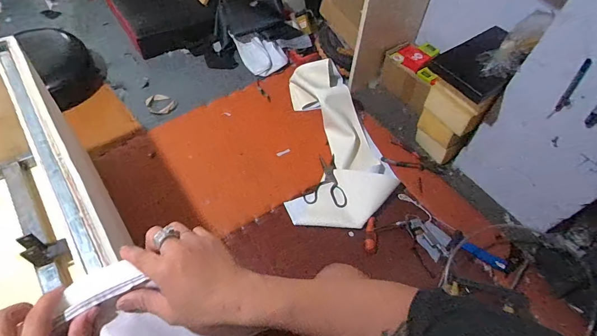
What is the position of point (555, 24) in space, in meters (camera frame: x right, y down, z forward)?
(0.572, -0.319, 0.766)

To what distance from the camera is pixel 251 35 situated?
1357 millimetres

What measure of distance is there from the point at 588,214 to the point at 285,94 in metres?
0.996

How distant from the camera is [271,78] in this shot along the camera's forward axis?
132.3 centimetres

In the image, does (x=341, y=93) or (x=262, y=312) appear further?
(x=341, y=93)

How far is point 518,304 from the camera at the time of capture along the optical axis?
0.841 metres

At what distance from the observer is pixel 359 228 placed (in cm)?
96.7

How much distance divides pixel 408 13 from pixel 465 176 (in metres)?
0.570

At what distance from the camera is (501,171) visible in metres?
0.969

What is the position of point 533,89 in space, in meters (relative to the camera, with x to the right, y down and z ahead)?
(0.552, -0.184, 0.809)

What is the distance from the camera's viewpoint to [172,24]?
1420mm

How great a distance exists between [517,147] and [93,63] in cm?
143.3

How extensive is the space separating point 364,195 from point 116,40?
118.0 cm

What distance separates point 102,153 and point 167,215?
35.0 centimetres

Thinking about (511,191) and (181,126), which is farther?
(181,126)

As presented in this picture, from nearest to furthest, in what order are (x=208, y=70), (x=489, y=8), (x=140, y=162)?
(x=489, y=8) < (x=140, y=162) < (x=208, y=70)

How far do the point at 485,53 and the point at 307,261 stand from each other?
699 millimetres

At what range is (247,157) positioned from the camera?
1.115 meters

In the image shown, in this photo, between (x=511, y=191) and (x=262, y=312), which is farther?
(x=511, y=191)

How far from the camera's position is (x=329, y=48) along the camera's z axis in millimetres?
1297

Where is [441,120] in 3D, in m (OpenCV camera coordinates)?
(0.422, -0.142, 1.021)

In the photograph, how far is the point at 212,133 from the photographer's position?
1141mm

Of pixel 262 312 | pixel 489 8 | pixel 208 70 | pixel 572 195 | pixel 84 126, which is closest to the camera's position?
pixel 262 312
